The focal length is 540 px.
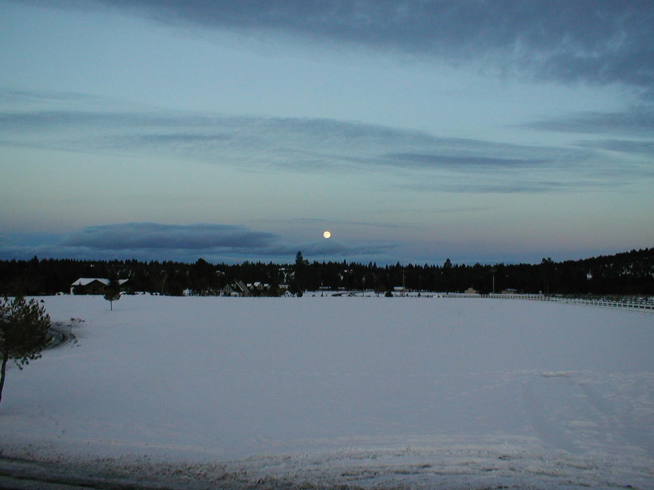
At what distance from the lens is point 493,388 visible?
56.7ft

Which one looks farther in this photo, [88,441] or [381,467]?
[88,441]

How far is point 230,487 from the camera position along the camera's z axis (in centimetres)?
883

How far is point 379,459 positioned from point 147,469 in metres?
4.33

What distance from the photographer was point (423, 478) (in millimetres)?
9242

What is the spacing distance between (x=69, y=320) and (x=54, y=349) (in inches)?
776

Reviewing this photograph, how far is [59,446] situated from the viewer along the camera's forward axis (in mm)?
11157

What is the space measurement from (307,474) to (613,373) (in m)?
14.7

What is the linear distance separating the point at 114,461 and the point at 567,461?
871 cm

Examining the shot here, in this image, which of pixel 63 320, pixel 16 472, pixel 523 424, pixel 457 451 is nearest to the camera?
pixel 16 472

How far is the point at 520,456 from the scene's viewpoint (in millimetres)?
10709

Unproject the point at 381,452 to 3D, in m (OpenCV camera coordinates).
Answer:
(1.12, 4.23, 10.94)

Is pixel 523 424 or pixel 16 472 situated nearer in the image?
pixel 16 472

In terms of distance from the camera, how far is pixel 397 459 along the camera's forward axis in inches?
413

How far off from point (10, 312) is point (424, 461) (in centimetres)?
1573

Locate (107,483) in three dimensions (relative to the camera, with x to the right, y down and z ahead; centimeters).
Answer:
(-362, 394, 888)

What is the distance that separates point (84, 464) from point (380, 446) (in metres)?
5.84

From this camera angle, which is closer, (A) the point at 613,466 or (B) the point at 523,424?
(A) the point at 613,466

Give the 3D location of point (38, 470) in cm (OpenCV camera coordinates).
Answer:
(-511, 399, 950)

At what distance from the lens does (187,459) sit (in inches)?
415

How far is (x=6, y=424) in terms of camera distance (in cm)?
1322

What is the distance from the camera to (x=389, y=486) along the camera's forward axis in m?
8.87

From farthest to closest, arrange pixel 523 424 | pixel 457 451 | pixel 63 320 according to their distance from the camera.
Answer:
pixel 63 320 > pixel 523 424 > pixel 457 451
